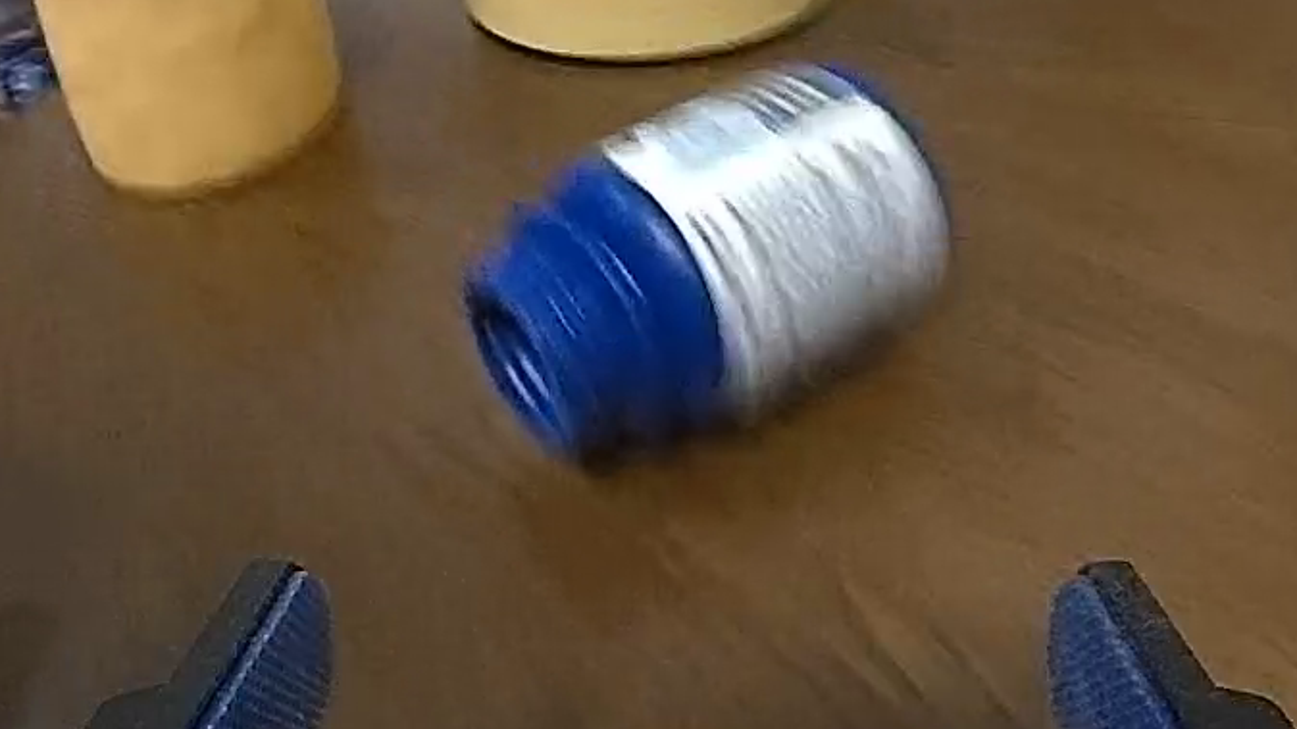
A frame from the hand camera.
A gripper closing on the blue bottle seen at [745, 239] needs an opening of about 64 millimeters.
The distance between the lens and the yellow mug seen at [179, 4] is 319 millimeters.
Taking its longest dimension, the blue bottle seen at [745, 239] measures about 105 millimeters.
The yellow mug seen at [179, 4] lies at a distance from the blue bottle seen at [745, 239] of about 194 millimeters.
